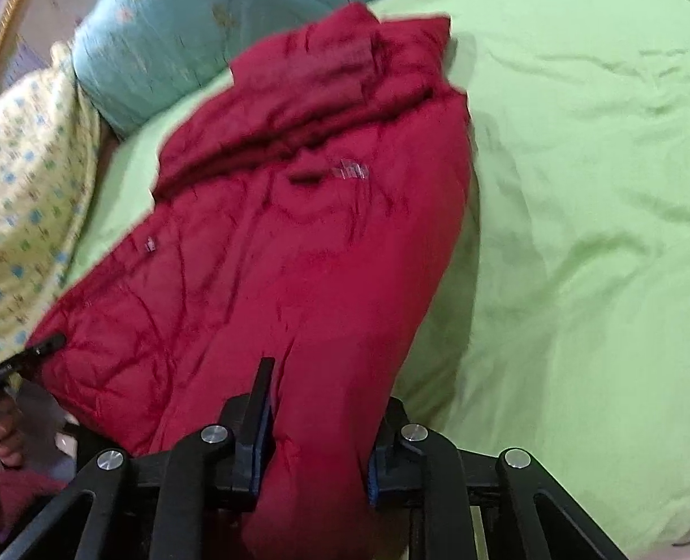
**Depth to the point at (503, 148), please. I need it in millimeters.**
Somewhere near 256 mm.

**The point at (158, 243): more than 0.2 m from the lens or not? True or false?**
True.

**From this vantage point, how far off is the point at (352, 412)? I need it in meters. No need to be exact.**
0.08 m or so.

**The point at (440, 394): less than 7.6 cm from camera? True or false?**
False.

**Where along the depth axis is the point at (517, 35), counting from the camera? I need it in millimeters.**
Roughly 307 mm.

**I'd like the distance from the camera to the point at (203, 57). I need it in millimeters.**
Approximately 597 mm.

